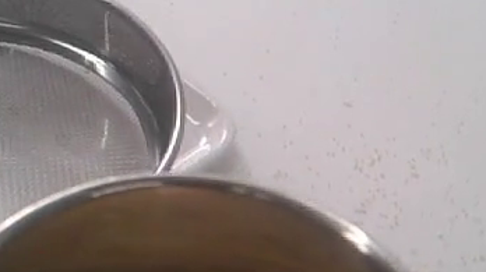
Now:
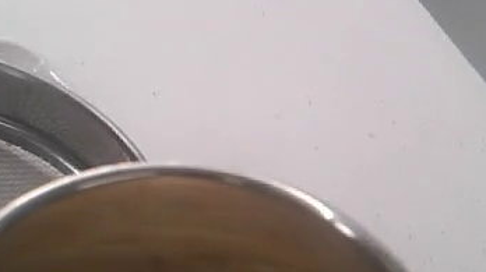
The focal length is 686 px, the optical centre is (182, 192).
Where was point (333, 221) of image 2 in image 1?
moved
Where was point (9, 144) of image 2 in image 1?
[37, 51]
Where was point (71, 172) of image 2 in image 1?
[95, 68]
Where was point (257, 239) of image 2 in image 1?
moved
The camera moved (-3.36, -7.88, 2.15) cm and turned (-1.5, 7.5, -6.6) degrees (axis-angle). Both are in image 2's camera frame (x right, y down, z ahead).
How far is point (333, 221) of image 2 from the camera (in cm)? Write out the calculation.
In image 1: it moved, so can't triangulate
Depth ≈ 10.4 cm
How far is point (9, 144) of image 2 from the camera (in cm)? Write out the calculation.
In image 1: (37, 51)
Lens distortion: small
With the camera's turn undone = (37, 51) rotated by (1.5, -7.5, 6.6) degrees = (-42, 5)
Disparity in y = 5 - 144 = -139 px
Pixels from centre = 5 - 192 = -187 px
Depth = (focal length × move down - pixels from centre × move ahead) / disparity = (686 × (-7.88) - (-187) × 2.15) / (-139) = (-5405.68 - (-402.05)) / (-139) = -5003.63 / (-139) = 36.0 cm
